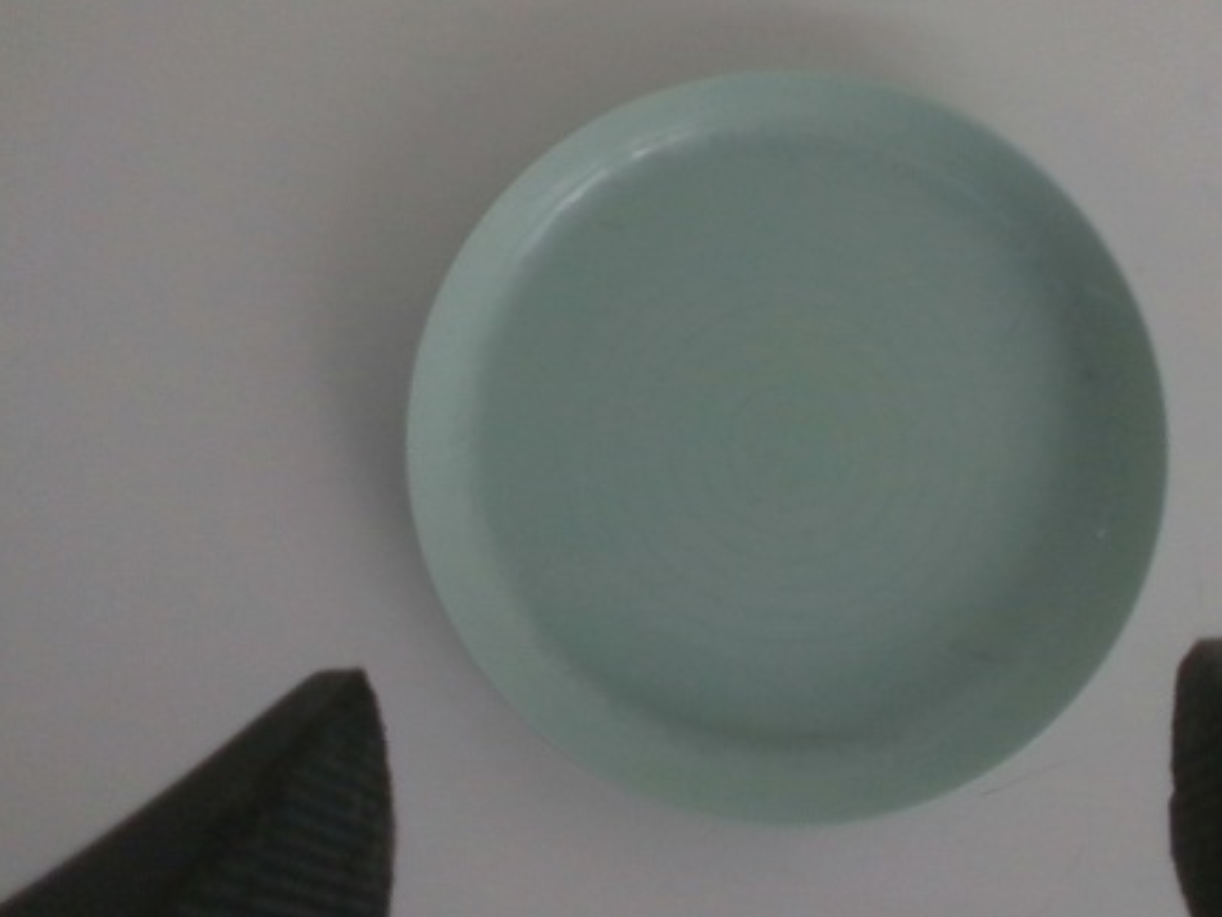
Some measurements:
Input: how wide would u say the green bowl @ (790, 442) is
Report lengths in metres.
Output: 0.188 metres
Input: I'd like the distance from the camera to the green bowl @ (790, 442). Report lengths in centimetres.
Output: 33.6 centimetres
